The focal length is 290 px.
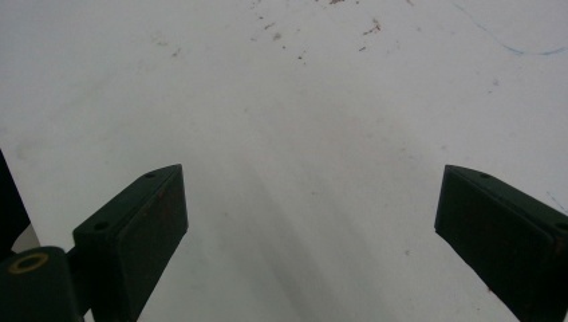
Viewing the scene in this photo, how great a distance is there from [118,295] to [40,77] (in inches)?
7.88

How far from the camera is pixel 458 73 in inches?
7.32

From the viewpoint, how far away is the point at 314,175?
16.9 centimetres

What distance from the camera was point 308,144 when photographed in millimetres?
175

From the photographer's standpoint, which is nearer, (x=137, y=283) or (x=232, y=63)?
(x=137, y=283)

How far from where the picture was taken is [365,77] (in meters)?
0.186

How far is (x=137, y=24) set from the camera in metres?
0.202

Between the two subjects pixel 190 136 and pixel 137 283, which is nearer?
pixel 137 283

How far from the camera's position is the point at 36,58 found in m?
0.196

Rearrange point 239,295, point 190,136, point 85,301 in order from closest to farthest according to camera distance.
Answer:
point 85,301 < point 239,295 < point 190,136

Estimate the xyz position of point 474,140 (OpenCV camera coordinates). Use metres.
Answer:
(0.115, -0.012, 0.173)

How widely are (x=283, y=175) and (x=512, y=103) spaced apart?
0.149m

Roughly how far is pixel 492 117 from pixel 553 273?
0.475 feet

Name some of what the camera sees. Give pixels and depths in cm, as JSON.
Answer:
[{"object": "white sheet", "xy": [302, 134], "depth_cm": 17.6}]

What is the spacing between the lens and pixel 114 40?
0.199 meters

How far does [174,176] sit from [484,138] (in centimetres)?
17.7

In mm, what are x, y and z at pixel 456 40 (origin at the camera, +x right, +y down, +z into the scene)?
(115, -80, 193)

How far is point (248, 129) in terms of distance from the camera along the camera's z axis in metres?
0.178
